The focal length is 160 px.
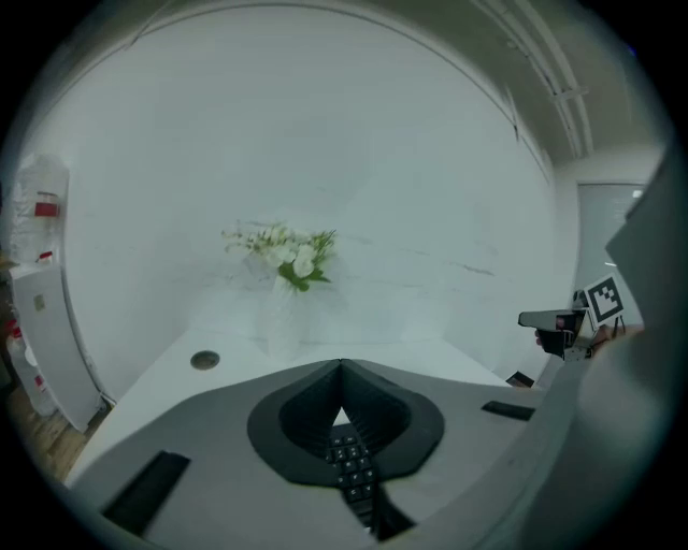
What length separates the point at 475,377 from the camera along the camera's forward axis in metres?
0.37

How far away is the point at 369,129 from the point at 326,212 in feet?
0.99

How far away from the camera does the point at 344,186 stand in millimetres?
409

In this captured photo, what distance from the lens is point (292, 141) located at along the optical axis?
0.35 metres

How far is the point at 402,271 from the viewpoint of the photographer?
502 mm

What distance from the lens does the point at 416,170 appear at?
449 mm

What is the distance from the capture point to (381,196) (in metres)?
0.44

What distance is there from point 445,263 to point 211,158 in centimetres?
82.1

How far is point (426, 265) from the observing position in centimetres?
52.3

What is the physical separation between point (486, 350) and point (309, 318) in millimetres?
1101

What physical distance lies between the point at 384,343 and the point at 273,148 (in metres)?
0.69

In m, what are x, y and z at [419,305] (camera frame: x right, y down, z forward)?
(0.269, 0.106, 0.549)

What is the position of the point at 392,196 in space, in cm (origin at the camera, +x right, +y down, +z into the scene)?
(14.4, -24.1, 44.7)

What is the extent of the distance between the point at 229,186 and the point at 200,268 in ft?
0.76

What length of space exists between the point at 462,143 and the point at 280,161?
71.6 cm

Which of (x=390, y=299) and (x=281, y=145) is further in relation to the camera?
(x=390, y=299)

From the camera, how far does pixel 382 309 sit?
1.672 ft

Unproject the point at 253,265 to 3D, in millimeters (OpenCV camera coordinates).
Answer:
(-239, -27, 391)

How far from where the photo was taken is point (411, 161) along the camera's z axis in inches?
17.26

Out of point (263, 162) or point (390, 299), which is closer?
point (263, 162)
